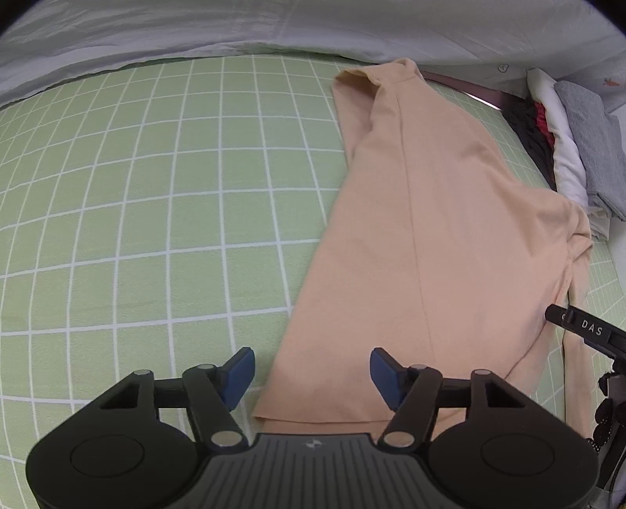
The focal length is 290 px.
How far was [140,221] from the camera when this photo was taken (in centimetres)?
18.0

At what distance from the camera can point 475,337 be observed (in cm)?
21.5

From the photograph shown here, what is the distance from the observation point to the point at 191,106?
0.230 m

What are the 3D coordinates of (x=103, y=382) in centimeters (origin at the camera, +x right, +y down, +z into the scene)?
(-12.9, 6.0, 13.9)

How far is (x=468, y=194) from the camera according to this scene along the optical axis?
0.928ft

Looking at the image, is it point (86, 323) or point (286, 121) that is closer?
point (86, 323)

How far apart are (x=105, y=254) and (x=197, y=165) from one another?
0.100 m

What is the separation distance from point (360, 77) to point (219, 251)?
0.897 ft

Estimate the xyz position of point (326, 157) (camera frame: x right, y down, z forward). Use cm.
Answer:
(1.2, -11.2, 24.0)

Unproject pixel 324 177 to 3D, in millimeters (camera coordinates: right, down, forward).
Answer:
(10, -89, 230)

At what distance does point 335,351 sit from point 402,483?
0.442ft

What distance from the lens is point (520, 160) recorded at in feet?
1.234

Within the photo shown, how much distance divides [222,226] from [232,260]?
0.027 m

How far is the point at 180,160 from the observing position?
205mm

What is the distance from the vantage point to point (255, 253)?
0.192 m

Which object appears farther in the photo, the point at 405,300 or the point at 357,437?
the point at 405,300

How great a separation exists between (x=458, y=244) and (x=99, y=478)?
28.9 cm

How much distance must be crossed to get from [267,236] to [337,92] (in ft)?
0.722

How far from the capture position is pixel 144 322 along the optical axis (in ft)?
0.522

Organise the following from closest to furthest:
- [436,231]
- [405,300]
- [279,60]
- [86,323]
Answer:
[86,323], [405,300], [436,231], [279,60]

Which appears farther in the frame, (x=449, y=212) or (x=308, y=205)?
(x=449, y=212)

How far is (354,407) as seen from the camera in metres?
0.170

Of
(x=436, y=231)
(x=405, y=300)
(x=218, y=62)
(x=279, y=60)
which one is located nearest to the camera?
(x=405, y=300)
